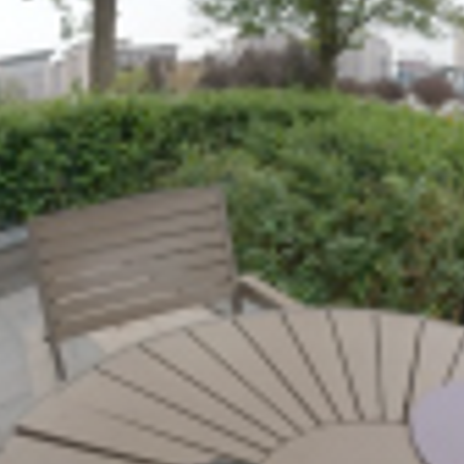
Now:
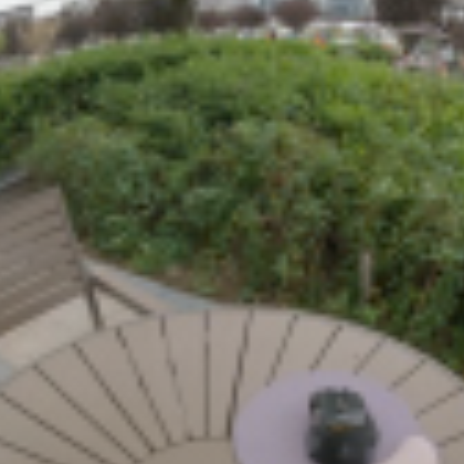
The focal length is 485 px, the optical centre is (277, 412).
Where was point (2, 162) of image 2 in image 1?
[145, 183]
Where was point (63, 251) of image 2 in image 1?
[216, 250]
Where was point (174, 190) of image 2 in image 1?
[317, 235]
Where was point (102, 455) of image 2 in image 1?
[259, 419]
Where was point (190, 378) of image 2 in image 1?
[361, 366]
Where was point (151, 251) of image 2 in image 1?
[287, 292]
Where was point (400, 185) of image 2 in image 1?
out of view
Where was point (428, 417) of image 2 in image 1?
out of view
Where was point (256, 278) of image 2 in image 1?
hidden
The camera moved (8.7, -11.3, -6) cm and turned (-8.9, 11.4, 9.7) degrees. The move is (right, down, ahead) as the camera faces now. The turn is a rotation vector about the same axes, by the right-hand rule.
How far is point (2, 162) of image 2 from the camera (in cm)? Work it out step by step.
In image 1: (145, 183)
Lens distortion: too large to triangulate
Estimated depth ≈ 269.4 cm
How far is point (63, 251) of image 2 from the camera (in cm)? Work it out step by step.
In image 1: (216, 250)
Lens distortion: too large to triangulate
Estimated depth ≈ 106.7 cm
